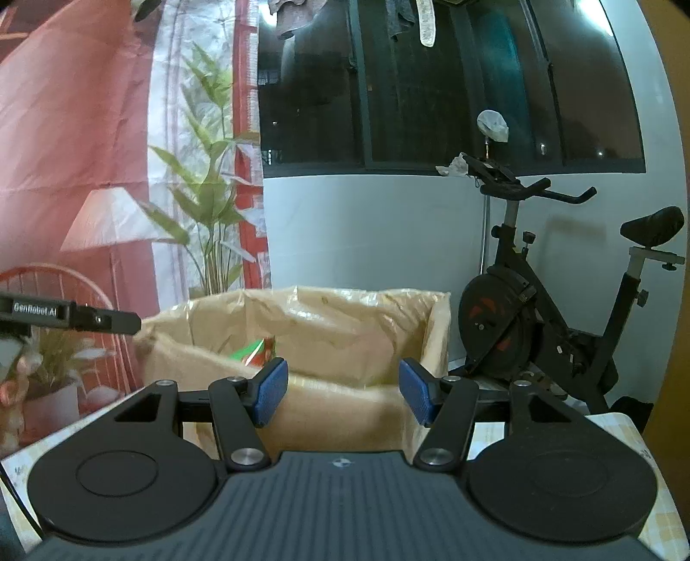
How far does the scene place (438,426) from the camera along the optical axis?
0.226 feet

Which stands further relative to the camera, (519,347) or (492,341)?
(492,341)

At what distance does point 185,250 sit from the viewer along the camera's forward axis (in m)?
0.70

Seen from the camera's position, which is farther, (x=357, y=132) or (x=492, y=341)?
(x=357, y=132)

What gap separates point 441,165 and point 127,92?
145.7 cm

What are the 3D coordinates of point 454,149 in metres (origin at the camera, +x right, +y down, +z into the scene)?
(0.599, -0.760, 1.564)

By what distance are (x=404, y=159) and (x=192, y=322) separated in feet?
4.59

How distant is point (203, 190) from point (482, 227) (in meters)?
1.37

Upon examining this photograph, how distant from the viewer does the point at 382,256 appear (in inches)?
55.25

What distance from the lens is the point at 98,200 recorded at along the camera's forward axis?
490 mm

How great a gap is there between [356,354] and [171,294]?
51.4cm

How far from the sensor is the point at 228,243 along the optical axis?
818 mm

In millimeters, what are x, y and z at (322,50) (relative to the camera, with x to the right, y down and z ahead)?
(-108, -1172, 1269)

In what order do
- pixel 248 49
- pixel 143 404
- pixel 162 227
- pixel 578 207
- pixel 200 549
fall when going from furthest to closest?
pixel 578 207, pixel 248 49, pixel 162 227, pixel 143 404, pixel 200 549

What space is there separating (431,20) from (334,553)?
941mm

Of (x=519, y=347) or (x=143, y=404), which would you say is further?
(x=519, y=347)

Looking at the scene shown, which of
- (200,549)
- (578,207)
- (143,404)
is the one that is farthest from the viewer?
(578,207)

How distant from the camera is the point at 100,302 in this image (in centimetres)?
51.6

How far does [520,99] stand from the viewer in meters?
1.34

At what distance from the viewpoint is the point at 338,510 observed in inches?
1.70

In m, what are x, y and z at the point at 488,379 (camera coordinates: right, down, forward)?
(0.670, 0.419, 1.355)

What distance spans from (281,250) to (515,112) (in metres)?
1.44

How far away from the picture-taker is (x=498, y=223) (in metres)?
1.51
